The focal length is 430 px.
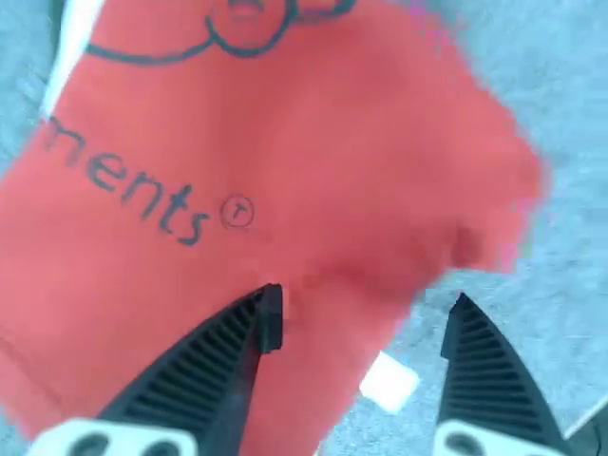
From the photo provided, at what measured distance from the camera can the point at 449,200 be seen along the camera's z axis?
0.674ft

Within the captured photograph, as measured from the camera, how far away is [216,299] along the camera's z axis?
0.640ft

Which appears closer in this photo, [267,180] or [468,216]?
[267,180]

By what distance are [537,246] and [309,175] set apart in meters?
0.124

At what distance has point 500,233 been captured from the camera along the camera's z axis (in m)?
0.215

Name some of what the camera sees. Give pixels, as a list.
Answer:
- red shirt [237, 190]

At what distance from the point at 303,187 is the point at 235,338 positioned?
9.2 cm

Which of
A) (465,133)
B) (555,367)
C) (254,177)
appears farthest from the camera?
(555,367)

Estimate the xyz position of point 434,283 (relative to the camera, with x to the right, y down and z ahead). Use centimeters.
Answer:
(6.2, 2.8, 21.9)

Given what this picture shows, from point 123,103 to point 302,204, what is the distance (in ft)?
0.291

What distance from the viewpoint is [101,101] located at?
185 mm

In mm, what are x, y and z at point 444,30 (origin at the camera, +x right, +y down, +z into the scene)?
(59, -89, 194)

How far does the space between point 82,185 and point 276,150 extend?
3.42 inches

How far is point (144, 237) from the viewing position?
0.192 m

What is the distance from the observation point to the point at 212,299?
19.5cm

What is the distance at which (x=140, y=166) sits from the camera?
0.189 meters

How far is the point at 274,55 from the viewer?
0.617 ft
